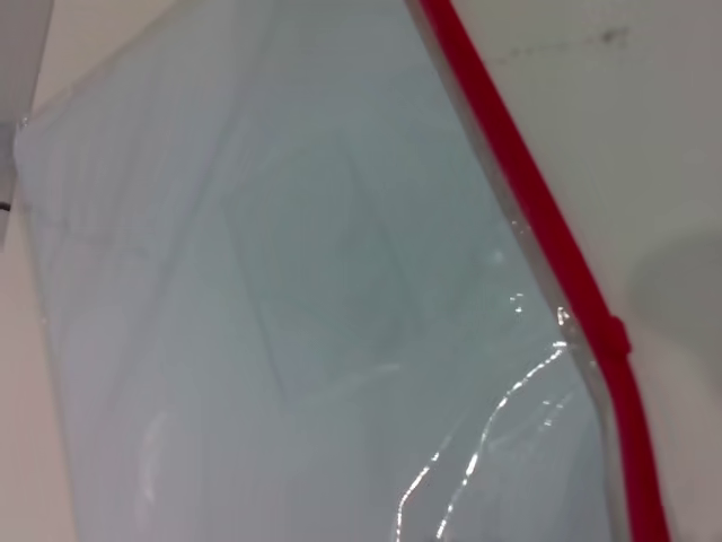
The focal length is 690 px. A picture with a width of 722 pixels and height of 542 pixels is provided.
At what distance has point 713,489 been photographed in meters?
0.19

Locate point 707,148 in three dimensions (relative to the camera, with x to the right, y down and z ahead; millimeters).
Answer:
(105, -37, 205)

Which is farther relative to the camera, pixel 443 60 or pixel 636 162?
pixel 443 60

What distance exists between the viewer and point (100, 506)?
0.29 m

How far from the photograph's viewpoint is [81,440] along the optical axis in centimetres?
30.5

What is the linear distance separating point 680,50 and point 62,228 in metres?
0.28

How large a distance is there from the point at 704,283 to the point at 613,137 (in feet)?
0.18

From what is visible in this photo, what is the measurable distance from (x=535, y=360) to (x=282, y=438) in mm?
98

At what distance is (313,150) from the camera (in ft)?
0.90

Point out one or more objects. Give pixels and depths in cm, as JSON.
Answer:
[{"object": "pale translucent bag", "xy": [248, 294], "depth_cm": 27.6}, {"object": "zipper", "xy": [530, 215], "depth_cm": 22.6}]

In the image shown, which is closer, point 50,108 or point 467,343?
point 467,343

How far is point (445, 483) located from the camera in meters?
0.22

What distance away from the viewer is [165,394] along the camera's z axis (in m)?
0.29

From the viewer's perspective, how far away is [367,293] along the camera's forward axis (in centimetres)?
24.9

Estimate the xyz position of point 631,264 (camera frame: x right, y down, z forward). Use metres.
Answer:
(0.084, -0.003, 0.208)

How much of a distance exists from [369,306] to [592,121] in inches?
3.82

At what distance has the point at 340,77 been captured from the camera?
0.28m

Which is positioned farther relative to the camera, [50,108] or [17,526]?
[50,108]
